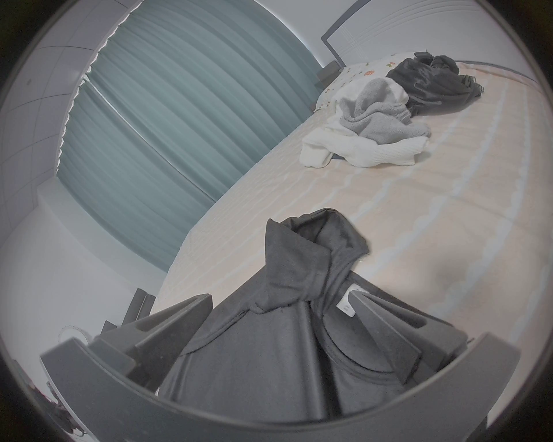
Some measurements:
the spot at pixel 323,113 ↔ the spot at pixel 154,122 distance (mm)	1503
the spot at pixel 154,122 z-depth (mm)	1013
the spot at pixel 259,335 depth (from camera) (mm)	174
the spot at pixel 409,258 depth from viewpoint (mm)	116
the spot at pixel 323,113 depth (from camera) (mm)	727
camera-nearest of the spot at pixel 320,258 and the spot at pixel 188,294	spot at pixel 320,258
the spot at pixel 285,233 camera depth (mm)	166
